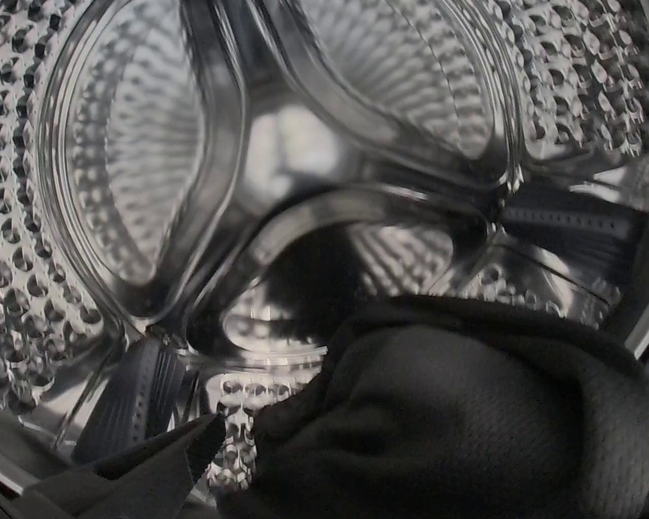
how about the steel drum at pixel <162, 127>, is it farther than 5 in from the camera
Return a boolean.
True
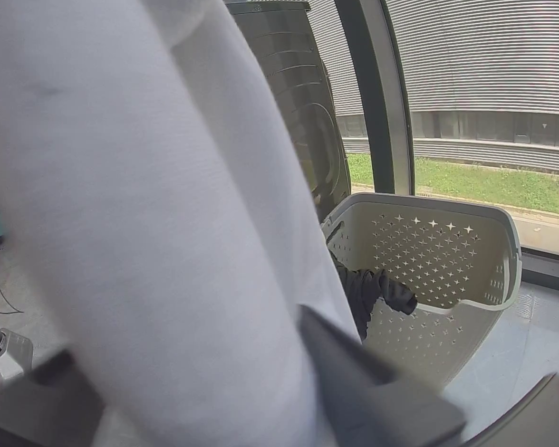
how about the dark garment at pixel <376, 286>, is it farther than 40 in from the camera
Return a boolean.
False
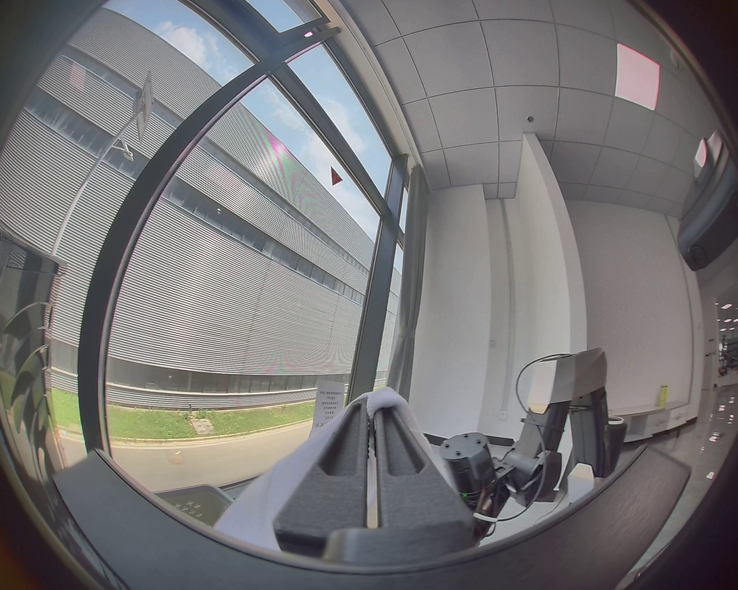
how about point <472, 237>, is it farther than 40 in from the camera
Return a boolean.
True
